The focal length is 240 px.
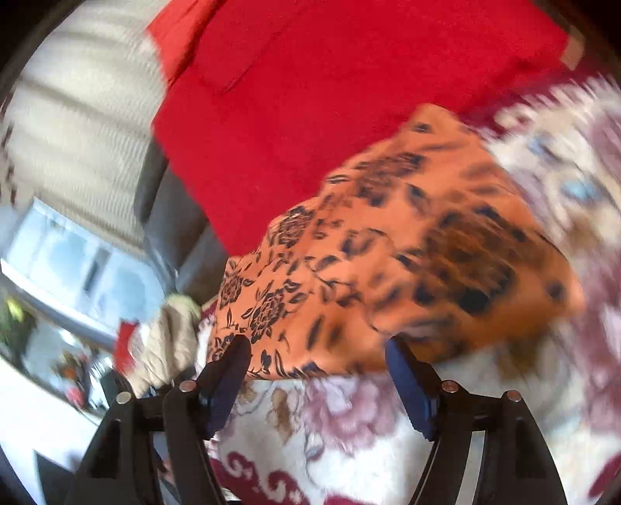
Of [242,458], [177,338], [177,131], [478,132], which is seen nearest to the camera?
[478,132]

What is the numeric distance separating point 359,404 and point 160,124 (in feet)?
2.44

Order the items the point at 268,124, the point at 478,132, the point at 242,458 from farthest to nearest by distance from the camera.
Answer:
the point at 268,124 → the point at 242,458 → the point at 478,132

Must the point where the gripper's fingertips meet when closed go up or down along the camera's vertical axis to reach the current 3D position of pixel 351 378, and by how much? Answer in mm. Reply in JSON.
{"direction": "down", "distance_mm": 55}

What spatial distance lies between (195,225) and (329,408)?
0.66m

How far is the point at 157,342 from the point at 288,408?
0.50 m

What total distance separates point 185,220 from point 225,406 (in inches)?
28.11

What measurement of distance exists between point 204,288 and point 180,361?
26.5 centimetres

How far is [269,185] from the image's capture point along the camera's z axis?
0.40 metres

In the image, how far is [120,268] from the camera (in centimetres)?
94.9

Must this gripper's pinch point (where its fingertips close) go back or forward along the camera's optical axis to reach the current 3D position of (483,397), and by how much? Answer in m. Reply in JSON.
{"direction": "back", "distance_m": 0.067}

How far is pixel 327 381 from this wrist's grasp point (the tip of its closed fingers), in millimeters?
104

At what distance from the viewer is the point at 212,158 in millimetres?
433

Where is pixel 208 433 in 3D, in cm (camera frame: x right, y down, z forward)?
(-3.7, 5.6, 6.3)

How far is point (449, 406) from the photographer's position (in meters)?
0.06

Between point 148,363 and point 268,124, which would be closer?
point 268,124

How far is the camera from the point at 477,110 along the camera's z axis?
19.3cm

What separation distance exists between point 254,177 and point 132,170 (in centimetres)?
76.7

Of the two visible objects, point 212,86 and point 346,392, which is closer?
point 346,392

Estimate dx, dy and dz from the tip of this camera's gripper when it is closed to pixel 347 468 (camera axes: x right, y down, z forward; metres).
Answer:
(0.025, 0.124, 0.014)

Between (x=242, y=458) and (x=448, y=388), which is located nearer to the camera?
(x=448, y=388)

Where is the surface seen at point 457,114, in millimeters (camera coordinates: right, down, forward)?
(188, -207, 220)

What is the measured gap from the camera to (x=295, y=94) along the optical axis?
0.984 ft

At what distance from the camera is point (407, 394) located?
8.2 cm

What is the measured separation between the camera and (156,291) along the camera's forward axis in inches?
42.48

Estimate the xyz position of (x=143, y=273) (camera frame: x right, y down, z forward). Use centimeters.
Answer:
(-93.1, 1.0, 104.4)

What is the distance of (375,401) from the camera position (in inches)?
6.26
